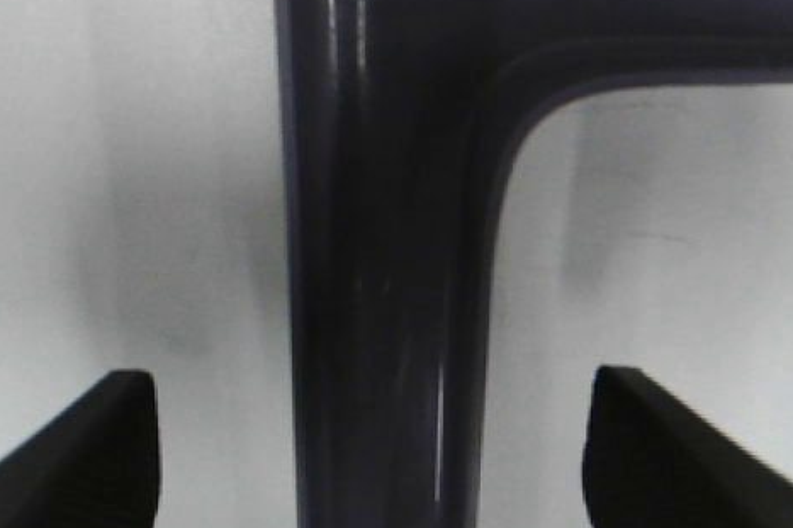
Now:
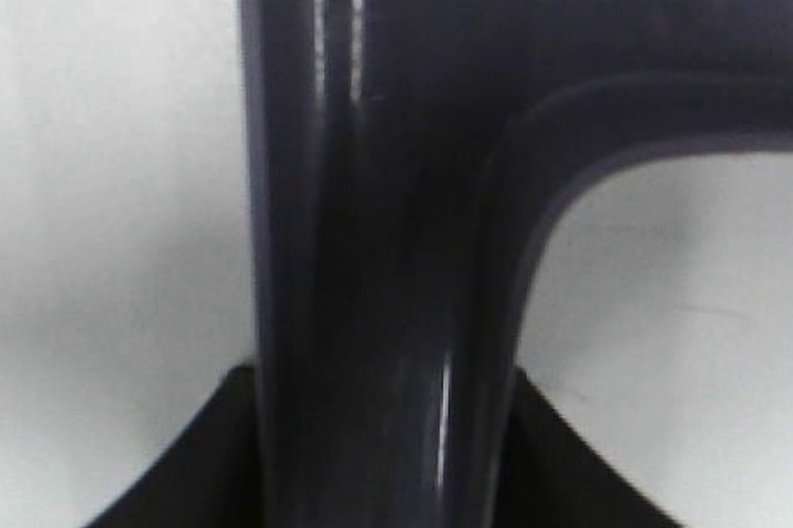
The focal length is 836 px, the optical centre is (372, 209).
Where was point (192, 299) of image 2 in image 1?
[233, 232]
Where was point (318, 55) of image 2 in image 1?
[331, 29]
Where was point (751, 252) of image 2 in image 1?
[691, 187]
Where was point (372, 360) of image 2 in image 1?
[383, 280]
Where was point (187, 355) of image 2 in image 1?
[228, 281]
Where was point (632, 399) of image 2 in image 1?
[598, 315]
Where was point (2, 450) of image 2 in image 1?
[72, 365]
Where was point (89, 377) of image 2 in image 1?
[146, 300]
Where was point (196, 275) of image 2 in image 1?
[237, 212]
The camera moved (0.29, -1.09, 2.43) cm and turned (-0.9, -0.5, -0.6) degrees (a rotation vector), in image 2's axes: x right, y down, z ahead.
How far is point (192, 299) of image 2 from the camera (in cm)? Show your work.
Match in image 1: (233, 232)
Lens distortion: small
Corrected for the turn = (233, 232) rotated by (0.9, 0.5, 0.6) degrees = (240, 217)
Parallax in y = 217 - 299 = -82 px
Pixels from centre = 217 - 209 = 8 px
Depth = (focal length * move down - pixels from centre * move ahead) / parallax = (836 * (-1.09) - 8 * 2.43) / (-82) = (-911.24 - 19.44) / (-82) = -930.68 / (-82) = 11.3 cm
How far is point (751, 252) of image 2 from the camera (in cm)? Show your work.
Match in image 1: (691, 187)
Lens distortion: small
Corrected for the turn = (691, 187) rotated by (0.9, 0.5, 0.6) degrees = (700, 177)
Parallax in y = 177 - 252 = -75 px
Pixels from centre = 177 - 209 = -32 px
Depth = (focal length * move down - pixels from centre * move ahead) / parallax = (836 * (-1.09) - (-32) * 2.43) / (-75) = (-911.24 - (-77.76)) / (-75) = -833.48 / (-75) = 11.1 cm
